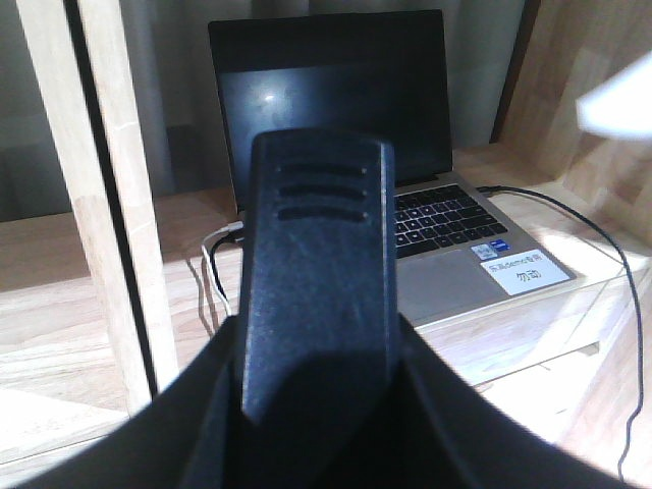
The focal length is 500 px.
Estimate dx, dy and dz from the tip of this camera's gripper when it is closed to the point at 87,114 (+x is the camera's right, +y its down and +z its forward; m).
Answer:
(-0.116, -0.085, 0.137)

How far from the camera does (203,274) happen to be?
1.753 feet

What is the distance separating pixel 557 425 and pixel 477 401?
0.86 m

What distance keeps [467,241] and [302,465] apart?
52.3cm

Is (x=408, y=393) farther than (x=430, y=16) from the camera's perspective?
No

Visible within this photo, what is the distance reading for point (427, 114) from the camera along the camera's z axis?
2.190 feet

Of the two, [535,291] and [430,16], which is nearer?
[535,291]

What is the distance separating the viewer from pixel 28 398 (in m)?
0.41

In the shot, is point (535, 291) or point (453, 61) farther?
point (453, 61)

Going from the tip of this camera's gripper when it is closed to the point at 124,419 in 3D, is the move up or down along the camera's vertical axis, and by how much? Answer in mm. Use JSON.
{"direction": "down", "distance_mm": 123}

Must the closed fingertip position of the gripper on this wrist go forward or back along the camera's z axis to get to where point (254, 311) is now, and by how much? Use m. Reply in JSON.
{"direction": "back", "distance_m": 0.026}

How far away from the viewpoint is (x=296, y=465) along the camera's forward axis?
0.279ft

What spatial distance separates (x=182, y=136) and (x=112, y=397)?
1.245ft

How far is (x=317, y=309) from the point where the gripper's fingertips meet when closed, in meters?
0.03

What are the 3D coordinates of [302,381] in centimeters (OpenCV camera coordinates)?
(-0.2, 2.8, 9.0)

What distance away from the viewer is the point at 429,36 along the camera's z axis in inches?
25.61

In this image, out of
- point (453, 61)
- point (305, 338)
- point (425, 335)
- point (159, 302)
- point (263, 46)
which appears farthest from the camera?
point (453, 61)

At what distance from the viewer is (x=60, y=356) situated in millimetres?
440

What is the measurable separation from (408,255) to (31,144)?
474mm

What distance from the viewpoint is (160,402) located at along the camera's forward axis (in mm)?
83

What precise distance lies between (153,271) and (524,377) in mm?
517

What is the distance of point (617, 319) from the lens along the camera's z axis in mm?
660

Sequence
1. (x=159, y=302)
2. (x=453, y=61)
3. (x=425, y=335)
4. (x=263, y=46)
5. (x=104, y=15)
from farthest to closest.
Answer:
(x=453, y=61) > (x=263, y=46) > (x=425, y=335) > (x=159, y=302) > (x=104, y=15)

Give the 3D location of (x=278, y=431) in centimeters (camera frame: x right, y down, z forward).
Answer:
(-0.6, 3.6, 8.7)

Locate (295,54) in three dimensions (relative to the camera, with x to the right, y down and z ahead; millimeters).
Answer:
(-21, -195, 584)

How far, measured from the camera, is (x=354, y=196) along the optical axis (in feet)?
0.33

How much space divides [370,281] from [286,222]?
2.0 cm
